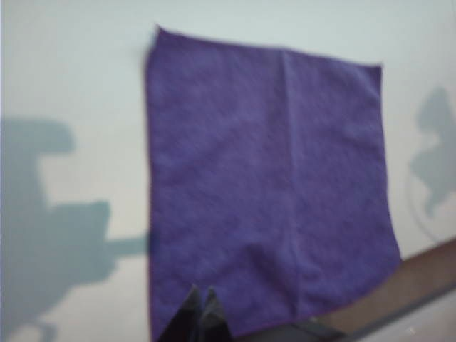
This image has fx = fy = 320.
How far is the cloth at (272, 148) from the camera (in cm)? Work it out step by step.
True size ≈ 29.0 cm
Opposite edges: (270, 48), (276, 324)
Size in the image = √((276 − 270)² + (324 − 48)²) = 276 px
Distance from the camera = focal length × true size ÷ size in the image = 320 × 29.0 ÷ 276 = 33.6 cm
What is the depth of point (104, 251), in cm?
27.0
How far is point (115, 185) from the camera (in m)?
0.279
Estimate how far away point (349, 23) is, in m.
0.410
